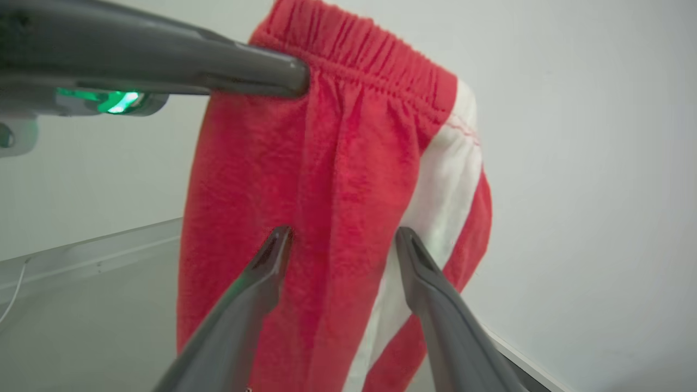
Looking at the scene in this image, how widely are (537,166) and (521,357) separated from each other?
1.388ft

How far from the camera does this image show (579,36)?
0.383m

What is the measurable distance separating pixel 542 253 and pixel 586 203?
123 millimetres

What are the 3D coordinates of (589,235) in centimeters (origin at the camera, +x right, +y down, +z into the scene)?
(42.1, 3.1, 43.8)

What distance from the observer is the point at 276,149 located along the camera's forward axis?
98mm

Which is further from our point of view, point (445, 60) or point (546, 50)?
point (445, 60)

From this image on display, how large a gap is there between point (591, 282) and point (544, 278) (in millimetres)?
75

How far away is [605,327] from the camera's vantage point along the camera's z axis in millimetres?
448

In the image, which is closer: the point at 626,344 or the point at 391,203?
the point at 391,203

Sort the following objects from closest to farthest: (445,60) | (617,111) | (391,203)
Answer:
(391,203) < (617,111) < (445,60)

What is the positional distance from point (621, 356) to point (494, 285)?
0.792ft

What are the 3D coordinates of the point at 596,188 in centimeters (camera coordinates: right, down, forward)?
(41.2, -4.8, 41.6)

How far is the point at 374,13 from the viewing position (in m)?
0.652

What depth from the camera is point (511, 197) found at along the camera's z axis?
20.63 inches

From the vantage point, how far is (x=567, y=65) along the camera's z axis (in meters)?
0.405

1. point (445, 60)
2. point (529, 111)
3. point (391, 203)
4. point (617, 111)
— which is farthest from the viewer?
point (445, 60)

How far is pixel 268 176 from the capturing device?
103mm

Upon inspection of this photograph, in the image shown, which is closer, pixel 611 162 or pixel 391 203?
pixel 391 203

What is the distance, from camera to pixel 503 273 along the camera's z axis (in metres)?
0.572

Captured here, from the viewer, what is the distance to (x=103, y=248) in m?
0.573

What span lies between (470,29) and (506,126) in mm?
203

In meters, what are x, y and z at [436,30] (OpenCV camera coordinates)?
(0.192, -0.400, 0.550)

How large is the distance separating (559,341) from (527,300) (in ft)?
0.311
